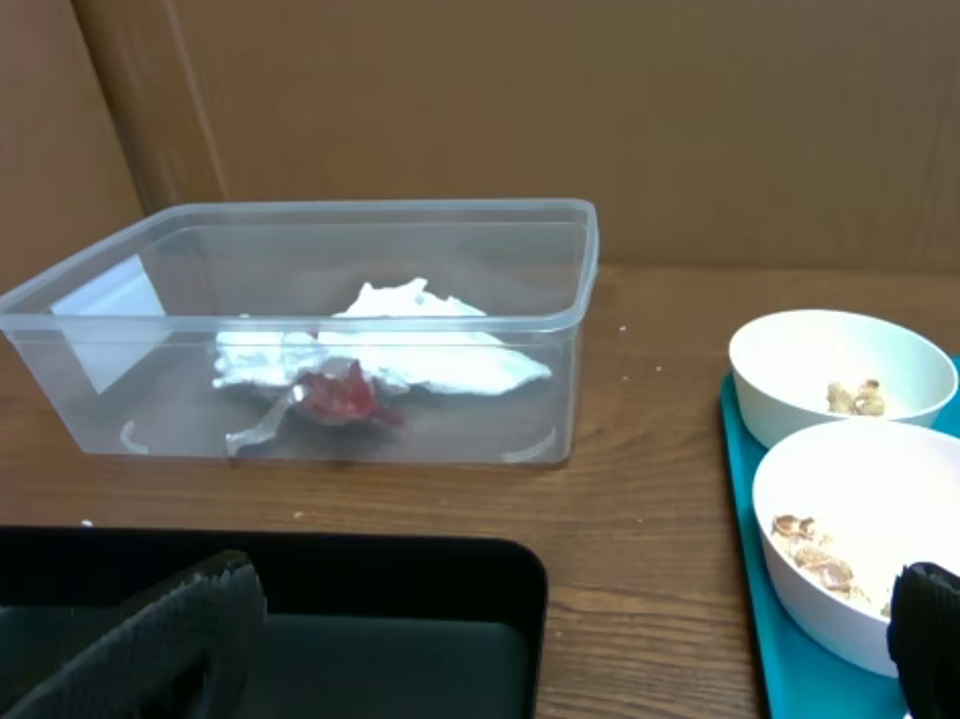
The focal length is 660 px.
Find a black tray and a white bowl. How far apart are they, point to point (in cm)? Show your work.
Black tray: pixel (406, 616), depth ≈ 28.3 cm
White bowl: pixel (806, 349), depth ≈ 42.5 cm
Gap in the image plane ≈ 24.8 cm
Depth gap = 42.5 - 28.3 = 14.2 cm
Straight-line distance = sqrt(gap in the image plane^2 + depth gap^2) = sqrt(24.8^2 + 14.2^2) = 28.6 cm
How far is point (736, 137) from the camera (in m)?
0.546
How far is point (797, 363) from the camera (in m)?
0.427
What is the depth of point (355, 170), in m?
0.604
